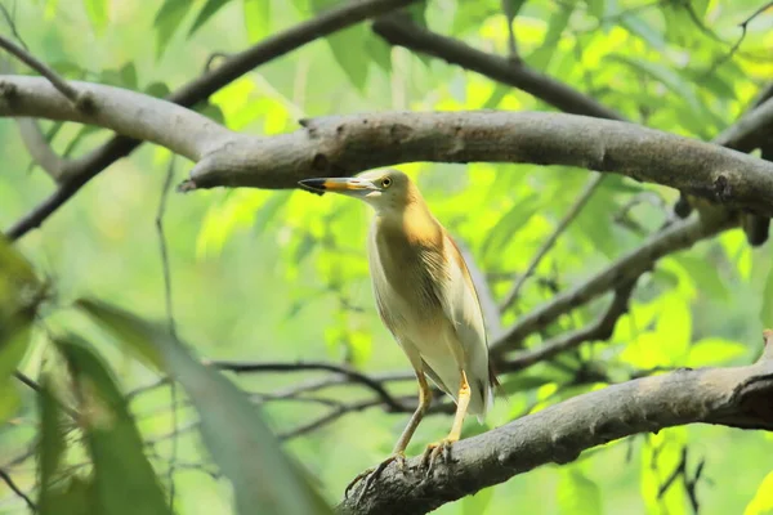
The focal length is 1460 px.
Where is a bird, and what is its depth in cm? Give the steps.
Location: (423, 303)
Edges: (384, 171), (459, 437)
Apparent span = sqrt((459 - 384)**2 + (437 - 171)**2) = 276 px
Actual span ~ 26.3 cm
Depth = focal length * actual span / apparent span = 1460 * 26.3 / 276 = 139.1 cm
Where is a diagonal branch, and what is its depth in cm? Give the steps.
Location: (615, 276)
Edges: (491, 348), (723, 214)
Apparent span = sqrt((723 - 491)**2 + (348 - 214)**2) = 268 px
Actual span ~ 30.7 cm
Depth = focal length * actual span / apparent span = 1460 * 30.7 / 268 = 167.2 cm
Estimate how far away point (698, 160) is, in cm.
119.5
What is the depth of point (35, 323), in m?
0.790
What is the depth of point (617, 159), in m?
1.219
